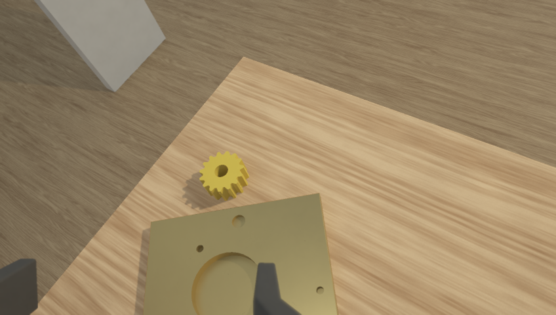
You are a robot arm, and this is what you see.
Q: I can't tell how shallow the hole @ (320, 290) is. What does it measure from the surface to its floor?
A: 0.4 cm
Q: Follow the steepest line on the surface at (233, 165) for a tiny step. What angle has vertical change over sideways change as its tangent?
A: 0°
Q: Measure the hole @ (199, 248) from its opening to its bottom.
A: 0.5 cm
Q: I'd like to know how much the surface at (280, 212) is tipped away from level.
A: 0°
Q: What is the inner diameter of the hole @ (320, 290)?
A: 0.5 cm
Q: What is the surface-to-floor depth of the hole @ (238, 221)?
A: 0.3 cm
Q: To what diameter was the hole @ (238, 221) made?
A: 1.0 cm
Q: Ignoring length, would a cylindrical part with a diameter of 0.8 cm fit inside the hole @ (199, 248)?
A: no
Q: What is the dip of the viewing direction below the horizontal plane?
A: 56°
